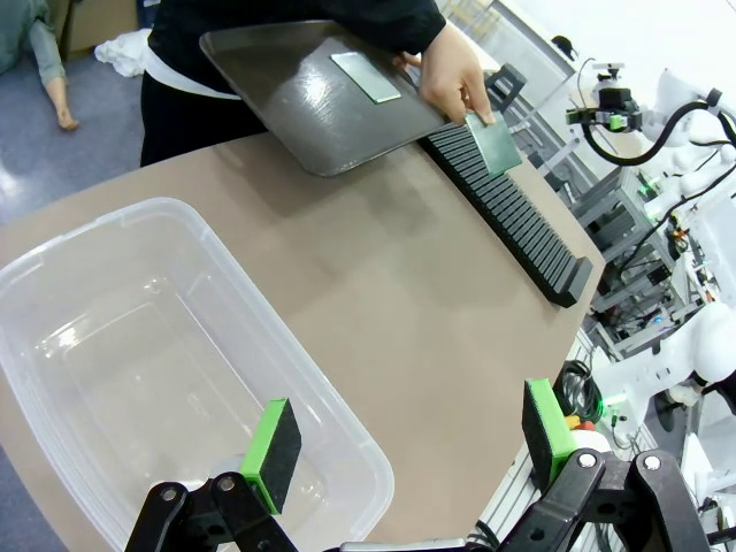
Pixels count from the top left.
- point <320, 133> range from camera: 0.50 m
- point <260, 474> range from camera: 0.10 m
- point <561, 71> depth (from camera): 3.18 m
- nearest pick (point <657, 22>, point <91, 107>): Point <91, 107>
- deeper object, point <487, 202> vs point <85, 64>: Point <85, 64>
